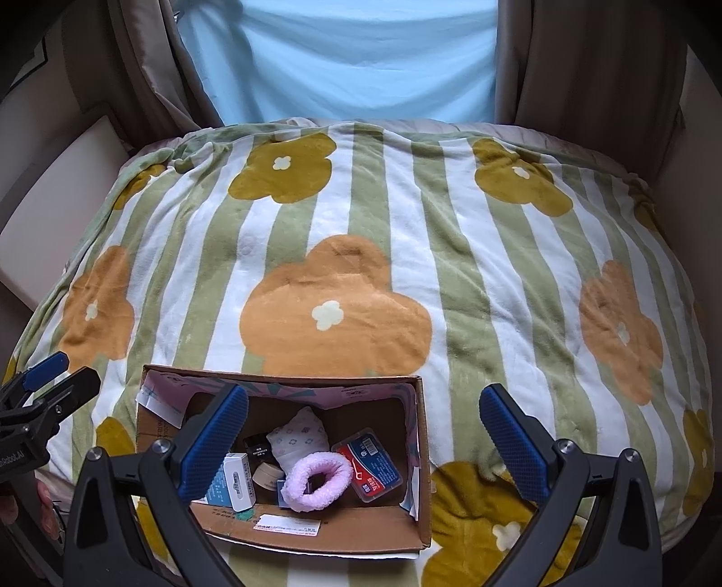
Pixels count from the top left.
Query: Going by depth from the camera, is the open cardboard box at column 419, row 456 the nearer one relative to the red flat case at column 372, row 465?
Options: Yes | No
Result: Yes
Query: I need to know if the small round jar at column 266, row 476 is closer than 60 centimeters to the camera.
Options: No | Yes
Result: Yes
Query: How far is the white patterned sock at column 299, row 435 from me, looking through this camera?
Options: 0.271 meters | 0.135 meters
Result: 0.271 meters
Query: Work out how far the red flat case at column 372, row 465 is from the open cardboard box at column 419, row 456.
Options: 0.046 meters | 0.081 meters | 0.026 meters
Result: 0.081 meters
